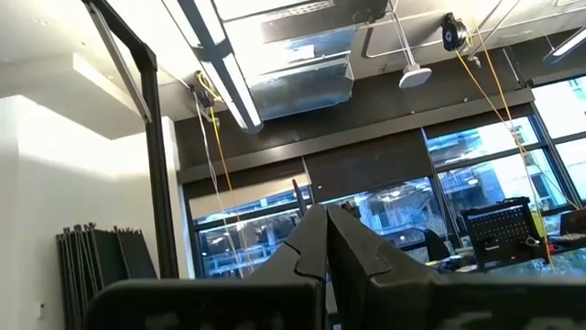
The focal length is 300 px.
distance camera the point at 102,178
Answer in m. 3.131 m
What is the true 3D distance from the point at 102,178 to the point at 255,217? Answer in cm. 172.6 cm
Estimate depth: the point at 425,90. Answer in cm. 386.2 cm
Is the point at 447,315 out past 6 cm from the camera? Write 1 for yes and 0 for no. 0
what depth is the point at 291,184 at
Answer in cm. 371.3 cm
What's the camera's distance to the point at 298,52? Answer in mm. 2927 mm
